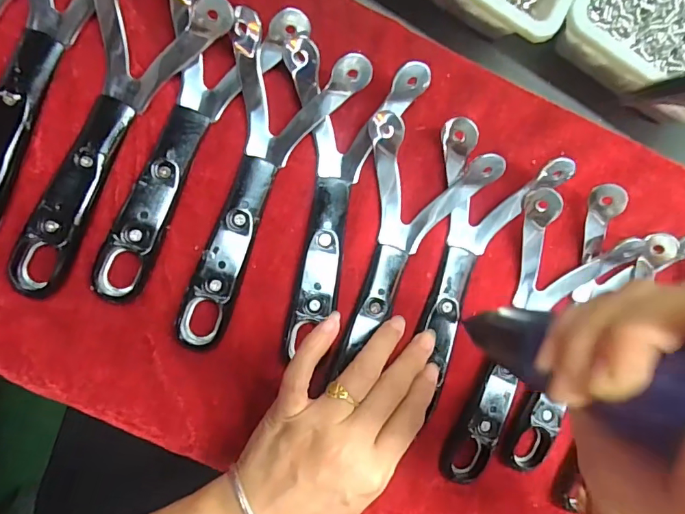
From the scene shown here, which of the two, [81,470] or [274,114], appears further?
[81,470]

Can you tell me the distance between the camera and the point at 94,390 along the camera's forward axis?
0.284 metres

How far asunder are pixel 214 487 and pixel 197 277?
0.388ft

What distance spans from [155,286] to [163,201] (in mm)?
53

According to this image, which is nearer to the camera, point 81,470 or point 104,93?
point 104,93

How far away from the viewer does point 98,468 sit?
0.623 m

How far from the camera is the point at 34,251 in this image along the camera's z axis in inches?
10.76

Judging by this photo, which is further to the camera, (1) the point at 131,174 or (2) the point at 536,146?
(2) the point at 536,146

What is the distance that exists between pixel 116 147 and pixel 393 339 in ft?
0.671

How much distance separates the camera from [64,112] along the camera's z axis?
274 mm

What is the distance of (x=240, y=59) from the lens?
28.0cm

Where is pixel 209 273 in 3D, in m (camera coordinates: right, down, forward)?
(-0.080, 0.010, 0.278)

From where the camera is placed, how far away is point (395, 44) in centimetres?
30.5

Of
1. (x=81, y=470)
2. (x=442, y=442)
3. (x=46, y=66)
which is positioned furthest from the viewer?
(x=81, y=470)

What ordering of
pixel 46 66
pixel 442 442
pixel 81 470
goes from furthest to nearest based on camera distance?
1. pixel 81 470
2. pixel 442 442
3. pixel 46 66

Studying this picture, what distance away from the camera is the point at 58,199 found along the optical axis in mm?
265

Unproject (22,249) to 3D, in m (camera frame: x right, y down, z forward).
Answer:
(-0.186, -0.005, 0.268)

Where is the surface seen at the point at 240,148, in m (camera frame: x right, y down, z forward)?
(-0.066, -0.070, 0.295)

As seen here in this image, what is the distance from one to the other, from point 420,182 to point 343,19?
0.118 m

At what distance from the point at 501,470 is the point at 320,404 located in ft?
0.506

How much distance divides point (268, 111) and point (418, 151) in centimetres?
10.2

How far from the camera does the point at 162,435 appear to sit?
296 millimetres

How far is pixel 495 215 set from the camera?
1.037 ft
